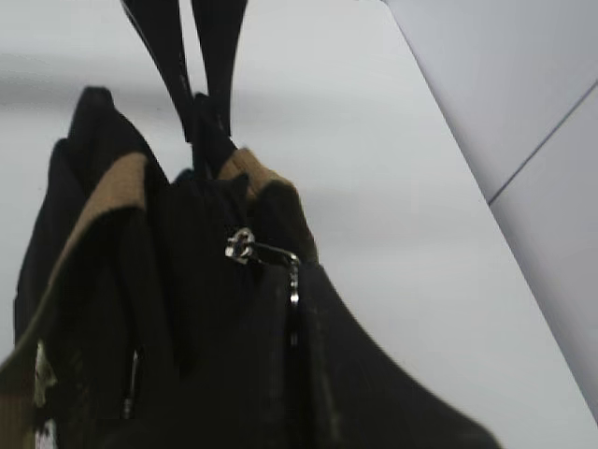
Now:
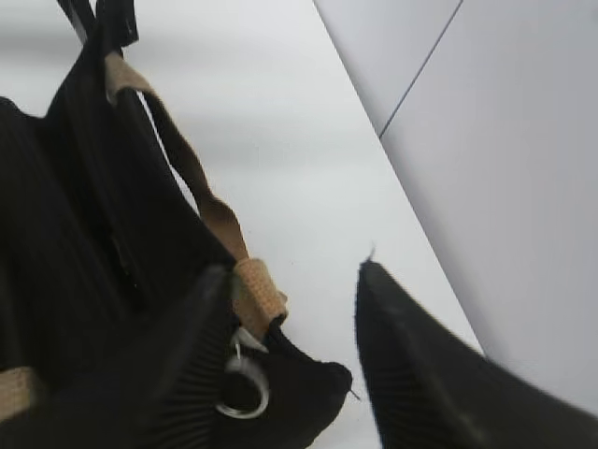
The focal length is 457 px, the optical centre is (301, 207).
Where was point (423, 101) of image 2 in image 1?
[549, 170]
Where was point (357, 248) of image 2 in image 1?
[474, 343]
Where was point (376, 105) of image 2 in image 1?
[484, 166]
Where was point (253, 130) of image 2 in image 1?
[353, 196]
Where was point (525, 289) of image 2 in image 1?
out of view
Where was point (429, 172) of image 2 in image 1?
[555, 252]
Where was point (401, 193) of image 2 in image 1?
[521, 275]
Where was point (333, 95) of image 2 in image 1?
[437, 157]
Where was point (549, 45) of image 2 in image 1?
out of view
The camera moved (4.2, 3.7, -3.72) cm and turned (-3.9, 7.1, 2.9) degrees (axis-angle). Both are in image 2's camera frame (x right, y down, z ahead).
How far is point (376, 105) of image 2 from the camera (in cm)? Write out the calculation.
Same point in image 1: (484, 166)
Lens distortion: small
With the camera's turn undone = (484, 166) rotated by (3.9, -7.1, -2.9) degrees = (419, 129)
Disparity in x = 419 - 376 = 43 px
Pixels from centre = 419 - 301 = 118 px
Depth = (focal length * move right - pixels from centre * move ahead) / disparity = (457 * 4.2 - 118 * (-3.72)) / 43 = (1919.4 - (-438.96)) / 43 = 2358.36 / 43 = 54.8 cm
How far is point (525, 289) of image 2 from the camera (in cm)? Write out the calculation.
Same point in image 1: out of view, so can't triangulate
Depth ~ 38.5 cm
